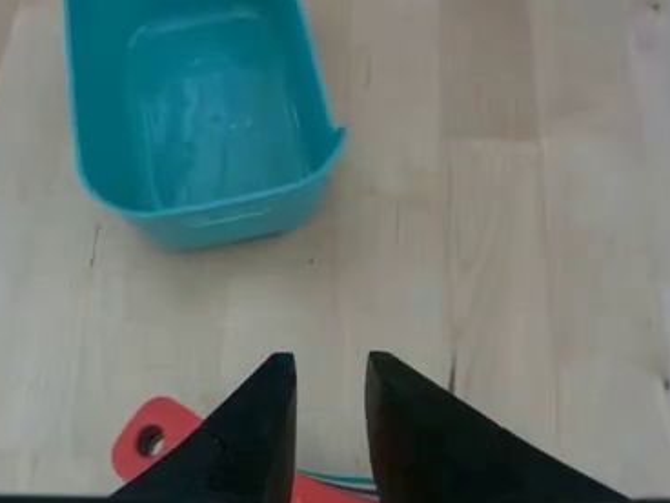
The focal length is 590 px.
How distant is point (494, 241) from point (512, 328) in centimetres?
4.1

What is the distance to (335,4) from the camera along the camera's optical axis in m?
0.328

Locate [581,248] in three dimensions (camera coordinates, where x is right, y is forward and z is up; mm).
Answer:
(110, 278, 1)

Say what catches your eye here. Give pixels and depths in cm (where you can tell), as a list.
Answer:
- teal basket [201, 102]: 29.9 cm
- red cup [135, 456]

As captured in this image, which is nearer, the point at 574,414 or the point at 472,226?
the point at 574,414

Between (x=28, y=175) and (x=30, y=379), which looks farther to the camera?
(x=28, y=175)

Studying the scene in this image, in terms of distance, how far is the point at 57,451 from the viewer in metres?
0.234

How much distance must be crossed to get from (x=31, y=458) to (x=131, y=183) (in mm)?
128

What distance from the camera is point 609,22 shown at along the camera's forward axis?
32.8 cm

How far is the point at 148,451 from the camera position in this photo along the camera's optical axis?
0.188 metres

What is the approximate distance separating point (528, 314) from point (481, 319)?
2.1cm

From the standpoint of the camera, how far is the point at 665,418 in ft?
0.824

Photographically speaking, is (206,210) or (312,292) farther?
(312,292)

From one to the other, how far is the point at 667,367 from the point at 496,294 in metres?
0.075

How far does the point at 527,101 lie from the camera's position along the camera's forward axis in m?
0.307

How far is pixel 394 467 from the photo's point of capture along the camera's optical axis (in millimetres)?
86

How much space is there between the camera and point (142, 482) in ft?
0.193

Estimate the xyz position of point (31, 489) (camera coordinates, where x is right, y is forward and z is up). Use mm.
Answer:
(-125, 227, -98)
